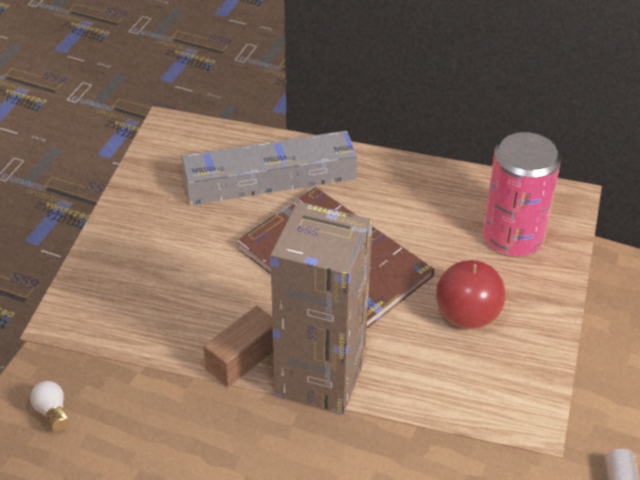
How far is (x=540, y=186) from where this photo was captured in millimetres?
1184

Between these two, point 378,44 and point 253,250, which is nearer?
point 253,250

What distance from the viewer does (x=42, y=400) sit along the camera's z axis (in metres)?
1.094

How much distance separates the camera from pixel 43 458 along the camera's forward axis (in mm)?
1080

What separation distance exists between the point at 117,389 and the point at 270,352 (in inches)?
5.93

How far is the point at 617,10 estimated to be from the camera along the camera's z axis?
4.647 ft

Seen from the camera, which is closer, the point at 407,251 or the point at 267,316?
the point at 267,316

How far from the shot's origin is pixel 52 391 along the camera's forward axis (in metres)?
1.098

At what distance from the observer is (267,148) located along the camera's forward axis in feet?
4.346

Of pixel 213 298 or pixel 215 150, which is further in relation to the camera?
pixel 215 150

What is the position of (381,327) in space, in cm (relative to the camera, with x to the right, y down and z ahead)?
(6.1, 8.7, 118.9)

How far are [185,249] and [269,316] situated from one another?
16.1 centimetres

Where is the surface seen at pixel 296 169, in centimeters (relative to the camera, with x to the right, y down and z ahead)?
(-2.6, -7.7, 130.9)

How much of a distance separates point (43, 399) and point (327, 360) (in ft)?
0.869

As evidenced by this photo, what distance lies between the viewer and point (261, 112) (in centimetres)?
237.1

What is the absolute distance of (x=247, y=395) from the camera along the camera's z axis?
1.131 meters

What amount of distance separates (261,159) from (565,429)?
1.459 ft
